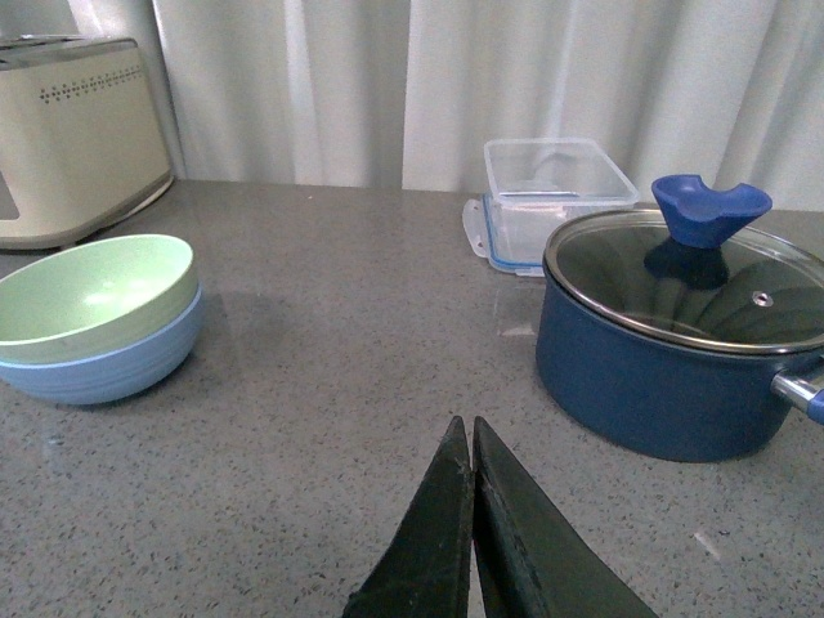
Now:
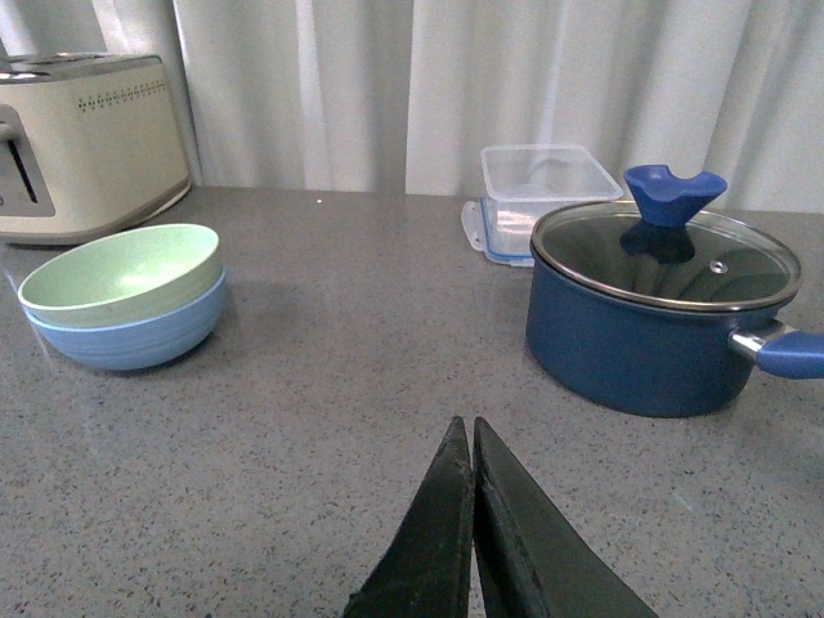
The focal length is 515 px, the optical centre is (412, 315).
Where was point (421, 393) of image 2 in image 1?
[420, 431]
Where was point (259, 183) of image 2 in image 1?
[246, 177]
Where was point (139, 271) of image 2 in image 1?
[107, 288]
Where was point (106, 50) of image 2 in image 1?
[76, 32]
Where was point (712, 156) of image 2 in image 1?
[733, 148]
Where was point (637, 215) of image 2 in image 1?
[663, 229]
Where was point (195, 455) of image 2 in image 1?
[163, 510]
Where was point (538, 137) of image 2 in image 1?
[545, 129]
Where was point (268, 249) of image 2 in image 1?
[254, 253]
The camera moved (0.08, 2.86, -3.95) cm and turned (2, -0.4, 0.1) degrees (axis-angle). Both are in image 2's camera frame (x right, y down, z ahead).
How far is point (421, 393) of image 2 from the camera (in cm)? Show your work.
In image 1: (420, 431)
Lens distortion: small
Without the rotation = (420, 431) rotated by (-2, 0.4, -0.1) degrees = (424, 450)
Shift in y = 450 - 393 = 57 px
Pixels from centre = 450 - 315 = 135 px
Depth = (focal length * move down - pixels from centre * move ahead) / shift = (515 * 2.86 - 135 * (-3.95)) / 57 = (1472.9 - (-533.25)) / 57 = 2006.15 / 57 = 35.2 cm
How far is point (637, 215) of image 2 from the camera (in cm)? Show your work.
In image 1: (663, 229)
Lens distortion: small
Without the rotation = (663, 229) rotated by (-2, 0.4, -0.1) degrees = (666, 247)
Shift in y = 247 - 215 = 32 px
Pixels from centre = 247 - 315 = -68 px
Depth = (focal length * move down - pixels from centre * move ahead) / shift = (515 * 2.86 - (-68) * (-3.95)) / 32 = (1472.9 - 268.6) / 32 = 1204.3 / 32 = 37.6 cm
